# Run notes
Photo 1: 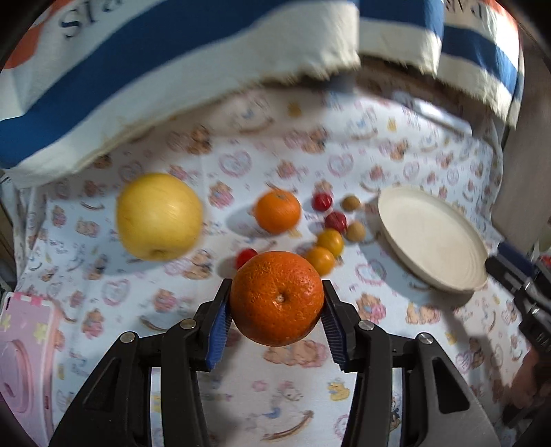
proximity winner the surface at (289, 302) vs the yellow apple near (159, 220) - The surface at (289, 302)
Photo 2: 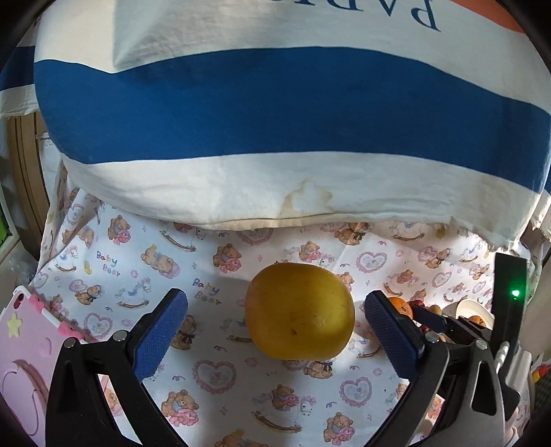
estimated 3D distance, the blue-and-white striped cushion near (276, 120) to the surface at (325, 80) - 3.5 centimetres
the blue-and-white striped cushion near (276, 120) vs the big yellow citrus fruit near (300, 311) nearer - The blue-and-white striped cushion
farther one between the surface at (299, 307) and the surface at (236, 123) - The surface at (299, 307)
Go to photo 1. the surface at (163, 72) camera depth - 11.1 centimetres
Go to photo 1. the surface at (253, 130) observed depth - 20.8 centimetres
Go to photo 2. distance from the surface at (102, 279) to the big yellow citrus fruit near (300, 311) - 23.7 centimetres
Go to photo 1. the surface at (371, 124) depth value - 21.8 centimetres
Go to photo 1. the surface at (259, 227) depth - 24.2 centimetres
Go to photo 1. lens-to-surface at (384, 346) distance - 5.9 centimetres
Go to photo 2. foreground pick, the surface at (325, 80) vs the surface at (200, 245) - The surface at (325, 80)
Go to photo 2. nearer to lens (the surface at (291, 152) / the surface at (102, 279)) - The surface at (291, 152)
